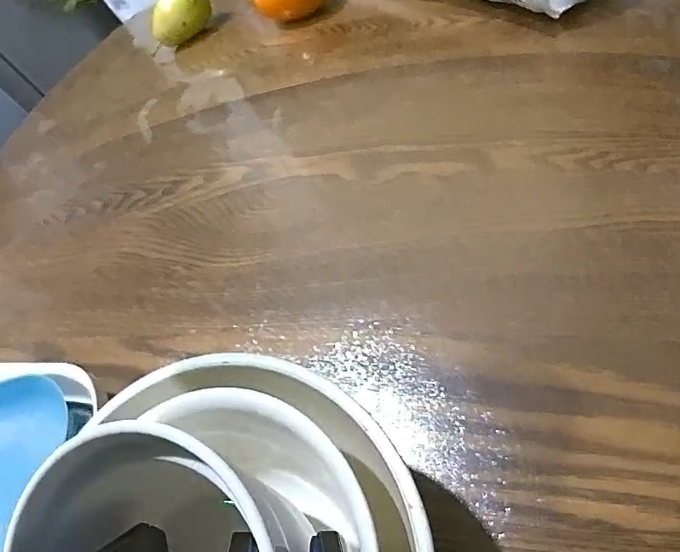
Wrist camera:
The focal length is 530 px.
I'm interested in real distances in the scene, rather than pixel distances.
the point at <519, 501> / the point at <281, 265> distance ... 15 cm.
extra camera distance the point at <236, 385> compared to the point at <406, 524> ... 3 cm.
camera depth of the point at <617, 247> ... 20 cm.
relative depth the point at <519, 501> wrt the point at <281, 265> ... -10 cm.
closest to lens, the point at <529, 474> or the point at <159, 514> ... The point at <159, 514>.
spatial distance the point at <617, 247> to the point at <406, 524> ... 15 cm.
